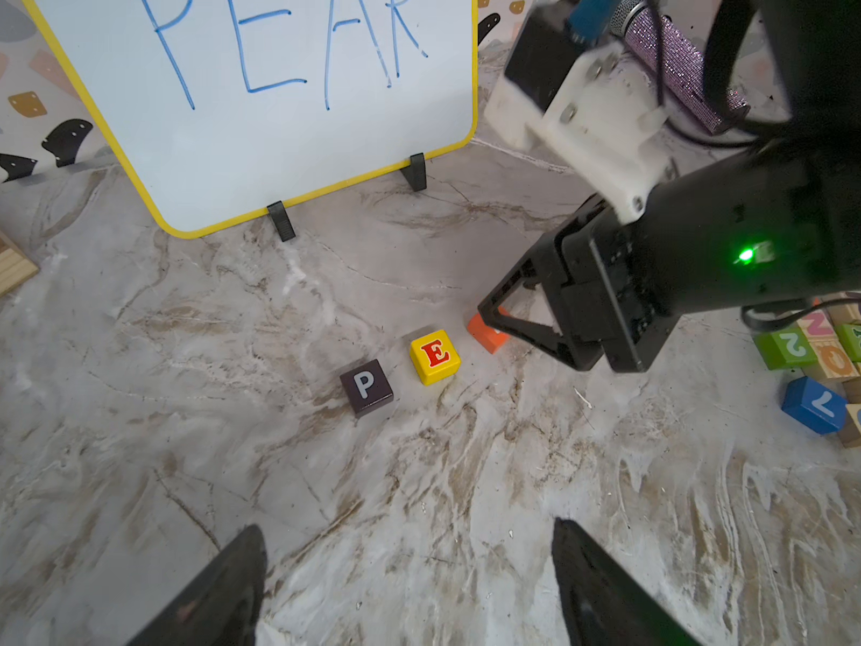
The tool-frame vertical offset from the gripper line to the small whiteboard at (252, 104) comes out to 11 cm up.
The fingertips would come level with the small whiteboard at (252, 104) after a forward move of 25 cm.
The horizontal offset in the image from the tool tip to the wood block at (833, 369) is 34 cm to the right.
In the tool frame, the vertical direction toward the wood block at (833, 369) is down.
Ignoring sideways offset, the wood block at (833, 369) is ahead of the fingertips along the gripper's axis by 19 cm.
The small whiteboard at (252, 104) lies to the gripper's left.
